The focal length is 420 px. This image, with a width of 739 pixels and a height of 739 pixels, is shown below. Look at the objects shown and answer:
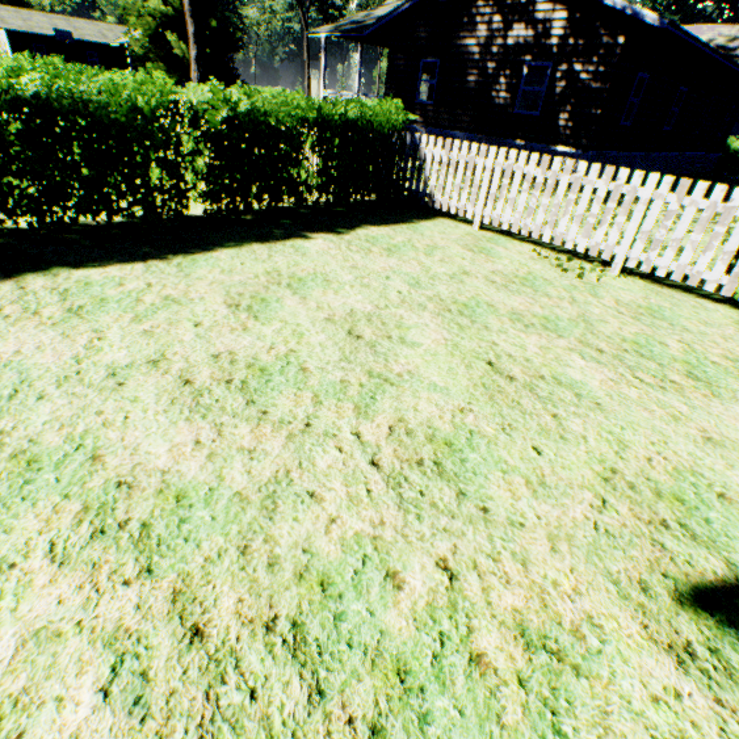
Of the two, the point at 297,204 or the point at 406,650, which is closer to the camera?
the point at 406,650

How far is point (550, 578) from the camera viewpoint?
2072mm

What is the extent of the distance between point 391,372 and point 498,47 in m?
17.3

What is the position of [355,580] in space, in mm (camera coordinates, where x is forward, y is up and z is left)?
(1961, -963, 67)

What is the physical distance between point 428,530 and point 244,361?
1955 mm

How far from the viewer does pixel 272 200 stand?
6.60 metres

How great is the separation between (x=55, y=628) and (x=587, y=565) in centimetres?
237

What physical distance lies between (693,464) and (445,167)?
664cm

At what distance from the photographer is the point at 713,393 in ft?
12.0

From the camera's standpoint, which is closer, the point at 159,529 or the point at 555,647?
the point at 555,647

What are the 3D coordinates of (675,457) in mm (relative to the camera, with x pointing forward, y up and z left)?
(2907, -593, -2085)

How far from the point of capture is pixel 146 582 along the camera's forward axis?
6.10 ft

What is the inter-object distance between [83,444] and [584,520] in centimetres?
291

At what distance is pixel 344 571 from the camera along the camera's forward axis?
6.54ft

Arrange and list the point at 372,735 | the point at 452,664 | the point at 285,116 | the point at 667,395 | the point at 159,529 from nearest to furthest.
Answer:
1. the point at 372,735
2. the point at 452,664
3. the point at 159,529
4. the point at 667,395
5. the point at 285,116

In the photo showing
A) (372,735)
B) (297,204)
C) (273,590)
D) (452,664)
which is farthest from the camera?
(297,204)

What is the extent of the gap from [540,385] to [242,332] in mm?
2604

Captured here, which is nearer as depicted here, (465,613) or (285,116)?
(465,613)

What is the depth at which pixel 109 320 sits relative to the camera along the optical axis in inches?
145

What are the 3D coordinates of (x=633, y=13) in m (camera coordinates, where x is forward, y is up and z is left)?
(11.72, 10.21, -7.56)

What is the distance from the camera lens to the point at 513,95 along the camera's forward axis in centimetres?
1527

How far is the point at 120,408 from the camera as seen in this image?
2.75 meters

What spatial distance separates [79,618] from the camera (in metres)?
1.71
